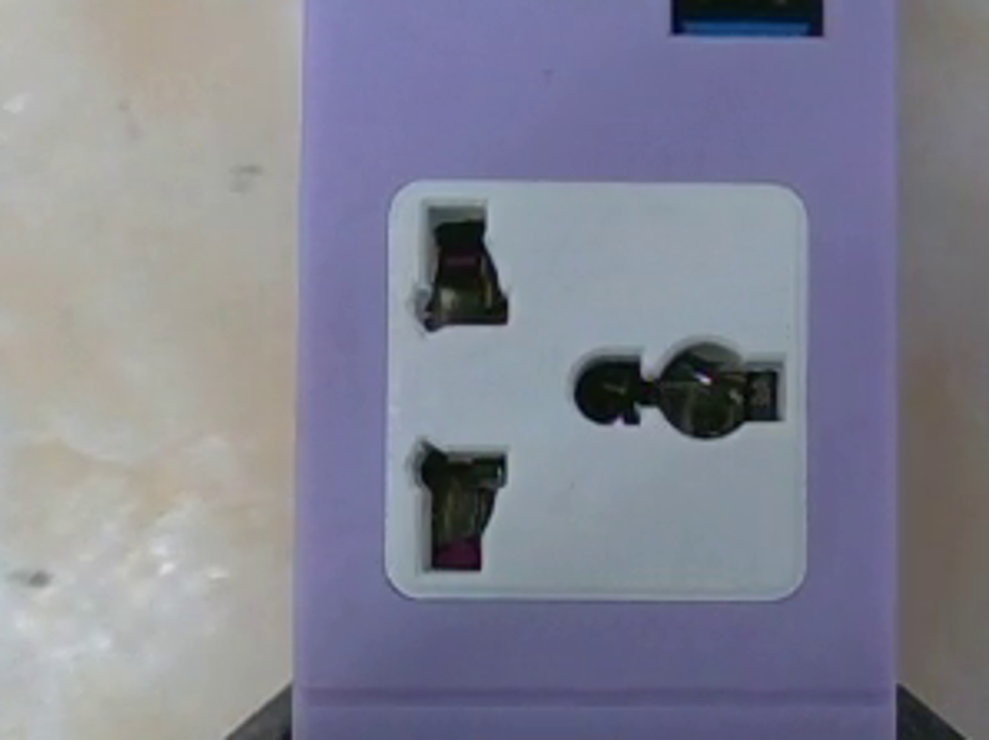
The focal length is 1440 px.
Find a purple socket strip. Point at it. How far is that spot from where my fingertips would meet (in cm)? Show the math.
Where the fingertips would meet: at (616, 702), depth ≈ 14.9 cm
Purple socket strip: at (569, 28), depth ≈ 11.3 cm
Forward = object depth - fingertip depth = 11.3 - 14.9 = -3.6 cm
Right of the fingertips ≈ -0.3 cm
Down from the fingertips ≈ -5.8 cm
Distance = sqrt(forward^2 + right^2 + down^2) = sqrt((-3.6)^2 + (-0.3)^2 + (-5.8)^2) = 6.8 cm
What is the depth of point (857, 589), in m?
0.11
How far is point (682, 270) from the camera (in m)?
0.11
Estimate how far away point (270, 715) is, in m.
0.12
